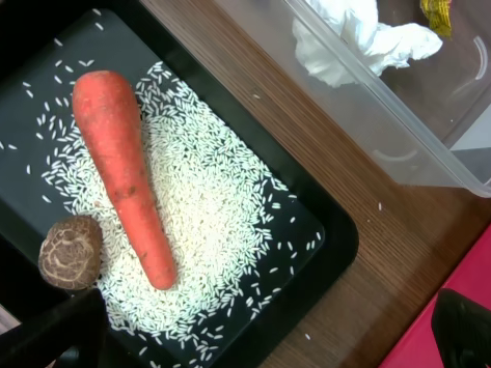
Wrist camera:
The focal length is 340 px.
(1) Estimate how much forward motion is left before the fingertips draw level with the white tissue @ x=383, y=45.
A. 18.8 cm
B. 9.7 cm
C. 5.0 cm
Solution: A
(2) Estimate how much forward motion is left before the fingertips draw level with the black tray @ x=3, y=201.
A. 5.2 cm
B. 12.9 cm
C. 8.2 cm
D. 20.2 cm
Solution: B
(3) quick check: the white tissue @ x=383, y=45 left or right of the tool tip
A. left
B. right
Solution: B
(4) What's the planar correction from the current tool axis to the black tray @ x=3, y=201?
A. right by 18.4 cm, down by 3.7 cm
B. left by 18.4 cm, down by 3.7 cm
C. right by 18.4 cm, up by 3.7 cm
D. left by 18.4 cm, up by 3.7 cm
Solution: B
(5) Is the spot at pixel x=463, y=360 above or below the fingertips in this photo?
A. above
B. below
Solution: B
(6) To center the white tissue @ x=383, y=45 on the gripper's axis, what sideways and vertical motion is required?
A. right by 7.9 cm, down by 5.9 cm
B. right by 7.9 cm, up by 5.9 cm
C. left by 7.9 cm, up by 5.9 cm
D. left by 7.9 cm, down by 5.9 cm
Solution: B
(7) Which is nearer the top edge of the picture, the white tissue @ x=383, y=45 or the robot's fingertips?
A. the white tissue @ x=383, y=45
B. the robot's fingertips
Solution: A
